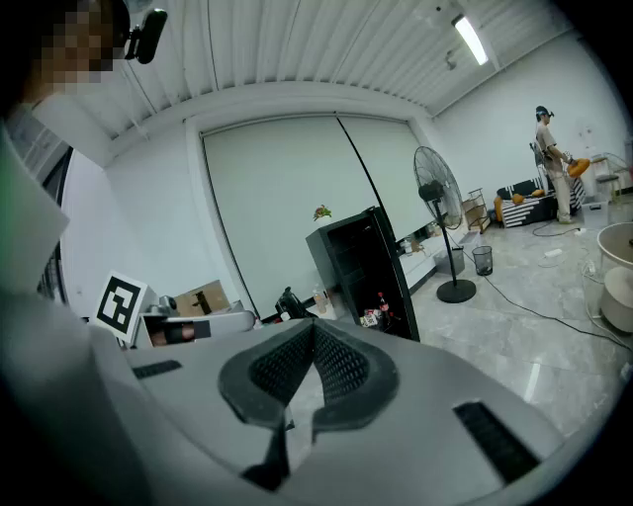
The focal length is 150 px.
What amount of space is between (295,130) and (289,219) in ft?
3.813

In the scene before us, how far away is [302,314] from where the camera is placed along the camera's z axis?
115.0 cm

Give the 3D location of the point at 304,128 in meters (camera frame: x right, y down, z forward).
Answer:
(-0.155, -1.499, 1.575)

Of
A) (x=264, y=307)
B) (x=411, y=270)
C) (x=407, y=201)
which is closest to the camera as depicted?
(x=264, y=307)

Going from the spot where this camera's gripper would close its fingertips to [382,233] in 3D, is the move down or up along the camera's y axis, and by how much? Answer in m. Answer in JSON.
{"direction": "up", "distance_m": 0.142}

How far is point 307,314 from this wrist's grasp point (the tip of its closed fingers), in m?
1.281

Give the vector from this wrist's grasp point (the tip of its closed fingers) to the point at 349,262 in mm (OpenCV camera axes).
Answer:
(271, 58, 1064)

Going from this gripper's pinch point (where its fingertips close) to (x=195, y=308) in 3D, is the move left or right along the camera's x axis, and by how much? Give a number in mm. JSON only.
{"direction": "left", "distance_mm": 862}

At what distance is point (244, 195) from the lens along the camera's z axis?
133.8 centimetres

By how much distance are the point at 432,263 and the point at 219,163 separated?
112.41 inches

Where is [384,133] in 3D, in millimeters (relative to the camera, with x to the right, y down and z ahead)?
(1109, -1879, 1968)

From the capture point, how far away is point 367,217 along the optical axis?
89.7 centimetres

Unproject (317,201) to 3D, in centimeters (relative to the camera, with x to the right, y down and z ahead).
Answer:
(1.6, -50.2, 153.7)

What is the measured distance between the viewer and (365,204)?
171.2 cm

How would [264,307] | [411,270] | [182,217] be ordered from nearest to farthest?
[182,217] < [264,307] < [411,270]

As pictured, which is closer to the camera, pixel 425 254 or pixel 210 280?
pixel 210 280

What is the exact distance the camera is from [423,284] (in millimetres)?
1662

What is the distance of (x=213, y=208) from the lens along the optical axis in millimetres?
1188

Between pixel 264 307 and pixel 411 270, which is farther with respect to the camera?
pixel 411 270

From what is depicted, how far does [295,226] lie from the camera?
1448 mm

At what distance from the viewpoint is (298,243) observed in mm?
1441

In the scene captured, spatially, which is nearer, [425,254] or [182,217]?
[182,217]

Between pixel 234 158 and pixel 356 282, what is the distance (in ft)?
5.628

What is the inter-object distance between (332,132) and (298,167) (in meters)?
0.793

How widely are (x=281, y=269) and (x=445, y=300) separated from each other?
65.06 inches

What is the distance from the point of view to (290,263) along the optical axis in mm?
1407

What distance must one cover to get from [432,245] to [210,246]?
2.616 m
